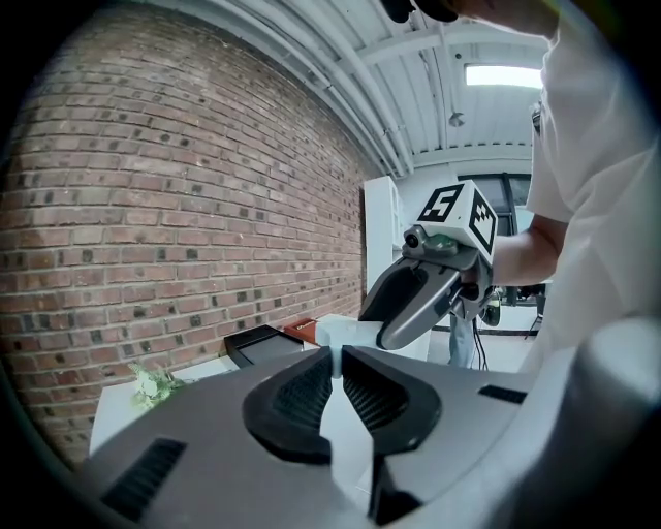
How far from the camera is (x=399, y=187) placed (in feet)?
7.92

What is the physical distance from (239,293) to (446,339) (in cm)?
250.9

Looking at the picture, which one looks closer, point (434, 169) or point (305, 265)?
point (305, 265)

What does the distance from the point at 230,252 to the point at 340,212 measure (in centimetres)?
88.7

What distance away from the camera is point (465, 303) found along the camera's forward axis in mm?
148

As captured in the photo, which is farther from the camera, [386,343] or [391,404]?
[386,343]

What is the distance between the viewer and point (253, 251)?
0.63 m

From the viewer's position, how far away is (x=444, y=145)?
169.1cm

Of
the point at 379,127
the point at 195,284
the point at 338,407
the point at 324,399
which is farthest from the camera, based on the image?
the point at 379,127

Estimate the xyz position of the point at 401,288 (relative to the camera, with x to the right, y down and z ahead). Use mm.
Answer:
(86, 28, 184)

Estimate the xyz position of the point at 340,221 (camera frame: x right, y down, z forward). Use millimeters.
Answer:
(62, -357, 1206)

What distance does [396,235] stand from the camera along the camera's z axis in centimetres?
142.0

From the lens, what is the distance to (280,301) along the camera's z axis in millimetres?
751

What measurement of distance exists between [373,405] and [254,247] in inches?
27.29

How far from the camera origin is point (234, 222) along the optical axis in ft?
1.84

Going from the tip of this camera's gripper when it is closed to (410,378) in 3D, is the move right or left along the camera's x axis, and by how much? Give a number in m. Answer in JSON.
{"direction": "right", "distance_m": 0.028}

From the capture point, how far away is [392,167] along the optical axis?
210.8cm

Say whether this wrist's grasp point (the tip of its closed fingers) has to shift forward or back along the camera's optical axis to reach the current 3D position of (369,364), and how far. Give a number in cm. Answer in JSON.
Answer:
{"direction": "back", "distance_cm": 3.1}

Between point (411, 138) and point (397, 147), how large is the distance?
56.4 centimetres

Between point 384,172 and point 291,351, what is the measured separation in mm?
2826

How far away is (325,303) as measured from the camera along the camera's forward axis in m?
1.05

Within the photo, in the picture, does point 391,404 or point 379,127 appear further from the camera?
point 379,127

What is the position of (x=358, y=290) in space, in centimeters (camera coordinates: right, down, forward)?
(25.4, 23.4, 147.3)

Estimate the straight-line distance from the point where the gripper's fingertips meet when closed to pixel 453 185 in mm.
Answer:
190

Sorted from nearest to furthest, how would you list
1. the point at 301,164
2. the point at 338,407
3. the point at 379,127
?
the point at 338,407, the point at 301,164, the point at 379,127

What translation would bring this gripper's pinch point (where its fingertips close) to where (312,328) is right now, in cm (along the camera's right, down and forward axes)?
(-10.9, 25.7, 64.2)

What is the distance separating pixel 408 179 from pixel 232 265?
2.86 m
